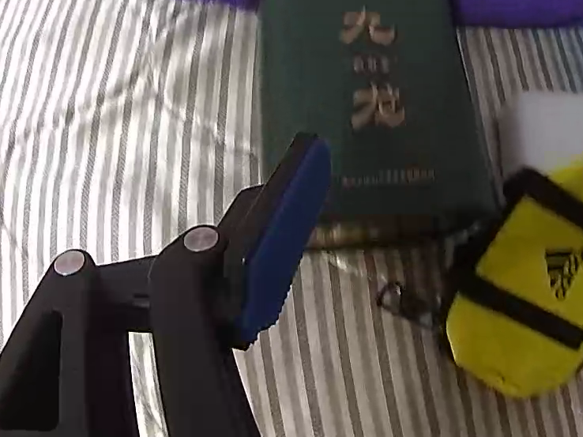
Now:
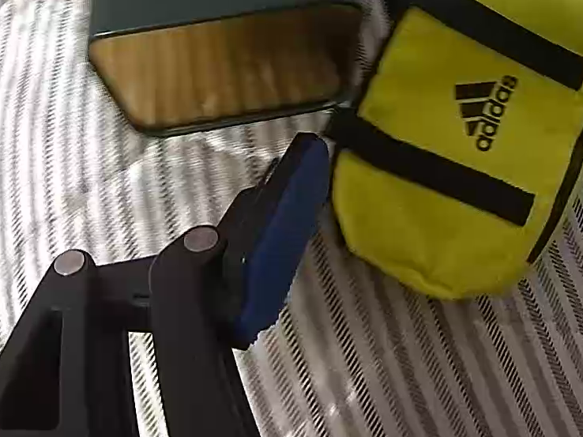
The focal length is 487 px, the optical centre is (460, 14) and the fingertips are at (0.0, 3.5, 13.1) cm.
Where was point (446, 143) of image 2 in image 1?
[534, 292]
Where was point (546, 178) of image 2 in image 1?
out of view
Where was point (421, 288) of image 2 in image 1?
[499, 387]
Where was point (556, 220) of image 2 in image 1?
out of view
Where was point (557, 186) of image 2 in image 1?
out of view
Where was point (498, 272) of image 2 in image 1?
[554, 378]
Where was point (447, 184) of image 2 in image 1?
[529, 319]
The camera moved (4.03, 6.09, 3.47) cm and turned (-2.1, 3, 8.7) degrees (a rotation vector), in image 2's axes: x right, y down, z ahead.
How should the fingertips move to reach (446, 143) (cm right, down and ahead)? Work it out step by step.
In image 1: (534, 292)
Lens distortion: too large to triangulate
Estimated depth ~ 14.0 cm
Right of the camera = (x - centre x) * depth / focal length = (446 - 460) * 14.0 / 487 = -0.4 cm
Down from the camera = (y - centre y) * depth / focal length = (143 - 14) * 14.0 / 487 = 3.7 cm
From the fingertips = (right, down, depth) - fingertips = (-0.4, 3.7, 14.0) - (0.0, 3.5, 13.1) = (-0.4, 0.2, 0.9) cm
Between the fingers? maybe
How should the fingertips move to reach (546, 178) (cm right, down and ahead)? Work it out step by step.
In image 1: out of view, so can't triangulate
Estimated depth ~ 14.2 cm
Right of the camera ~ 2.6 cm
Down from the camera ~ 5.0 cm
From the fingertips = (right, down, depth) - fingertips = (2.6, 5.0, 14.2) - (0.0, 3.5, 13.1) = (2.6, 1.5, 1.1) cm
Between the fingers? maybe
